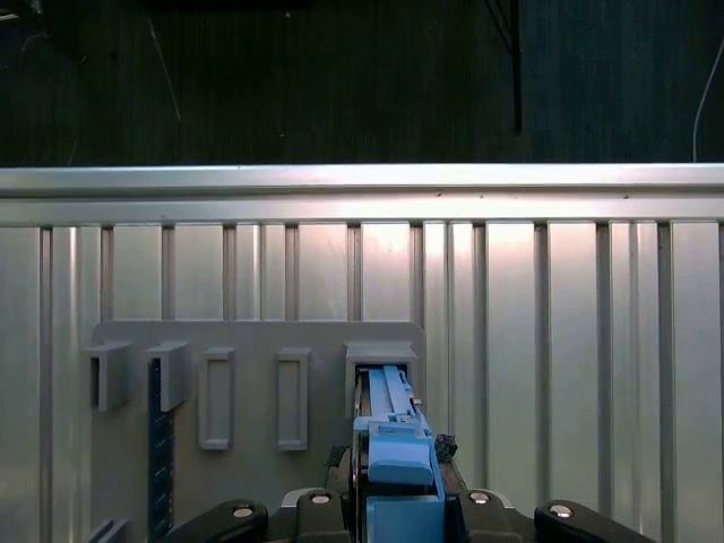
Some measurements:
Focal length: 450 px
1. How far apart are the disk at pixel (x=393, y=445) and the surface at (x=574, y=22) in real space, point to point?
A. 654 mm
B. 1311 mm
B.
2. How far is it from the surface at (x=213, y=42) over to the holder plate at pixel (x=259, y=337)?
A. 514 mm
B. 2214 mm
C. 247 mm
D. 1066 mm
D.
3. Depth to the surface at (x=574, y=22), please.
A. 1113 mm
B. 412 mm
C. 677 mm
D. 1829 mm
A.
4. Depth reading at the surface at (x=94, y=148)?
A. 2125 mm
B. 1095 mm
C. 564 mm
D. 4122 mm
B.
5. Range to the disk at pixel (x=393, y=445)?
A. 65 mm
B. 127 mm
B.
6. The surface at (x=520, y=316) is how far from the camera?
A. 534 mm
B. 285 mm
B.
7. Estimate depth: the holder plate at pixel (x=259, y=337).
A. 161 mm
B. 275 mm
C. 470 mm
B.
8. Is the surface at (x=57, y=65) more in the foreground than the surface at (x=195, y=353)?
A. No
B. Yes
A.
